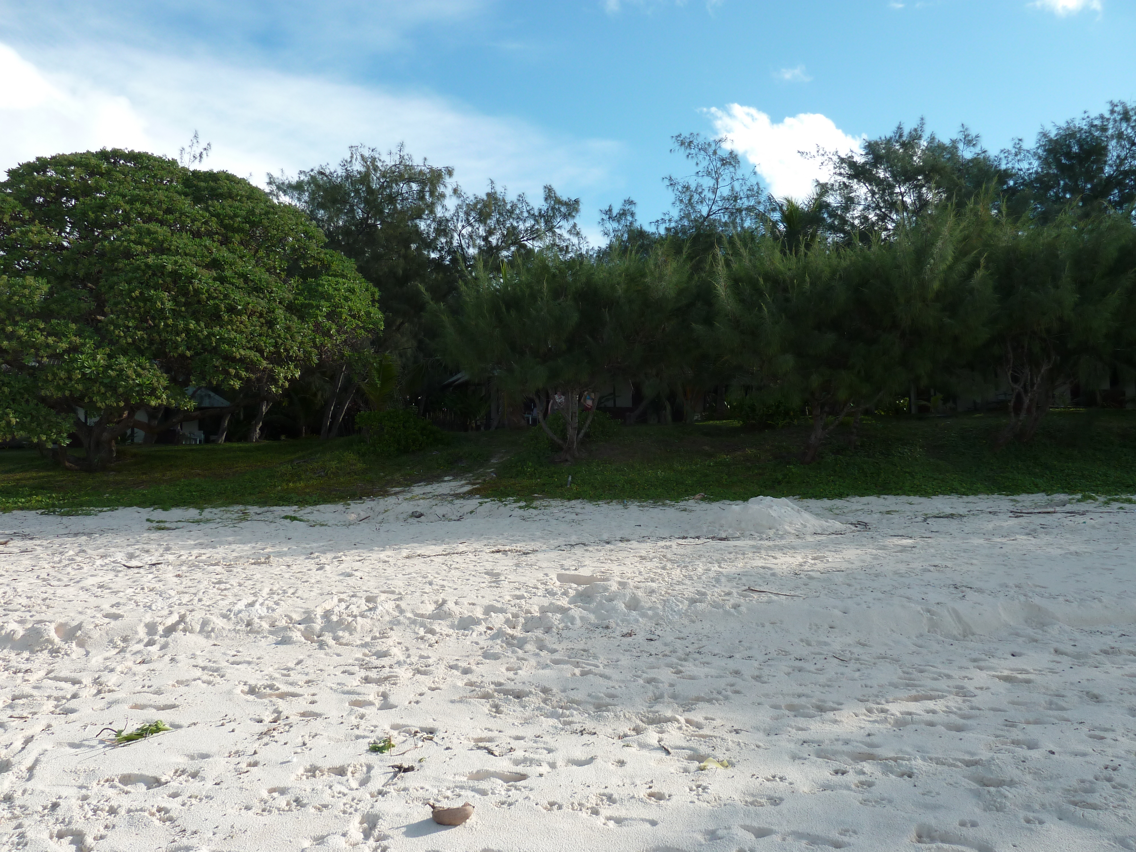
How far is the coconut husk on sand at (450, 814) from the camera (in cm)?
312.3
